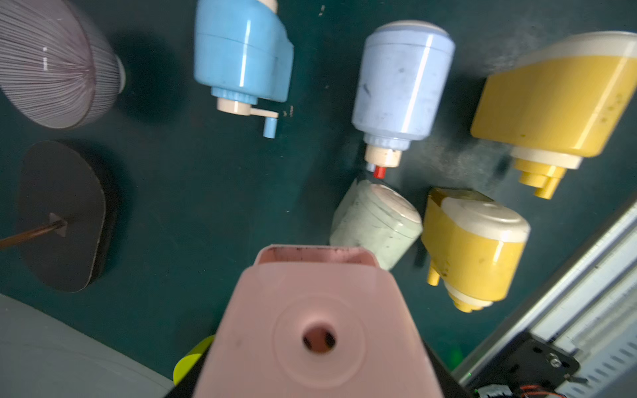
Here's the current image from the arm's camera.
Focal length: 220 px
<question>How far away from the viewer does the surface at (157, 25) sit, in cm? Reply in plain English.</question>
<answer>In camera coordinates, the surface at (157, 25) has a depth of 23.1 centimeters.</answer>
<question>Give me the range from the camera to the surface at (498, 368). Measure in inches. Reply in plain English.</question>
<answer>The surface at (498, 368) lies at roughly 10.8 inches from the camera.</answer>
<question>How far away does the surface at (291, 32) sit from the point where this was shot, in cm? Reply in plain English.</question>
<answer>The surface at (291, 32) is at a depth of 21.5 centimeters.</answer>
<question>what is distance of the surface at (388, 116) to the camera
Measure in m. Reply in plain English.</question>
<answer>The depth of the surface at (388, 116) is 0.142 meters.</answer>
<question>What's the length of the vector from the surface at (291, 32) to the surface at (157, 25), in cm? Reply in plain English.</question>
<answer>The distance of the surface at (291, 32) from the surface at (157, 25) is about 14.2 centimeters.</answer>
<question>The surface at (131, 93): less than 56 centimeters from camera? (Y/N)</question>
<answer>Y</answer>
